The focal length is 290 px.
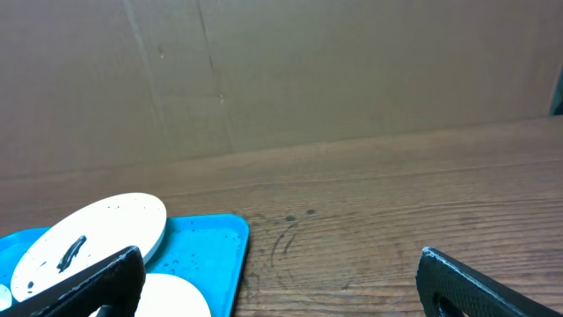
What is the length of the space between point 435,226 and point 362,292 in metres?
0.134

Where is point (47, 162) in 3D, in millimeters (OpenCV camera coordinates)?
(-577, 13, 703)

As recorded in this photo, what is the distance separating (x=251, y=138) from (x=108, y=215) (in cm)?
30.9

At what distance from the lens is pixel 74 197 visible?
1.881ft

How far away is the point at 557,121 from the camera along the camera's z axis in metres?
0.539

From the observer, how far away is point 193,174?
583 millimetres

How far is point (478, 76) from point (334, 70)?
272 mm

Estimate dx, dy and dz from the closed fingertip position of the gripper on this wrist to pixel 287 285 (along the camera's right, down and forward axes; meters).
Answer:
(0.009, 0.103, 0.211)

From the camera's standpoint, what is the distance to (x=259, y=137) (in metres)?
0.630

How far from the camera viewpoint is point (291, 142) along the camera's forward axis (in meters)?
0.630

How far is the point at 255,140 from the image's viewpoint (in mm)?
634

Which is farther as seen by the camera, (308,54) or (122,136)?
(122,136)

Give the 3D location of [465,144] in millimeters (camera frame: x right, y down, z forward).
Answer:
(339, -23, 514)

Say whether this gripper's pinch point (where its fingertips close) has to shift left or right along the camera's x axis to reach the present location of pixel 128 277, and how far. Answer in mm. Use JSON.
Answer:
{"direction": "left", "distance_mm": 45}

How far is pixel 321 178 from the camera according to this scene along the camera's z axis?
1.609ft

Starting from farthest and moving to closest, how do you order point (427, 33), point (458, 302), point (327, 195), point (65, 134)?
point (65, 134), point (427, 33), point (327, 195), point (458, 302)

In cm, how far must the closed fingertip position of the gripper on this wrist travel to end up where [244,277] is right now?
25.4

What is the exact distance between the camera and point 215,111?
61.0 centimetres

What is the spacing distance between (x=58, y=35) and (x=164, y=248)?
49.8 centimetres

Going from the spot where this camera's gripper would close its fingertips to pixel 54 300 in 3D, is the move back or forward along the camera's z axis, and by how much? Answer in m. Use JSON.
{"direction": "back", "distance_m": 0.035}

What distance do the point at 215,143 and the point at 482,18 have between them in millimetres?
563

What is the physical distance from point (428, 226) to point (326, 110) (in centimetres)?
31.6

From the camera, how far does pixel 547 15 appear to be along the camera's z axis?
0.486 metres

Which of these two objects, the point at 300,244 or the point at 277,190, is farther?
the point at 277,190

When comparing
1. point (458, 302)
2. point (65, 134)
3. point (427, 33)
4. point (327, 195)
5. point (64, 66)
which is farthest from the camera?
point (65, 134)

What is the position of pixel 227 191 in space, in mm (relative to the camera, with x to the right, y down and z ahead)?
(-90, 60, 501)

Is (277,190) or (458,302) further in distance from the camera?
(277,190)
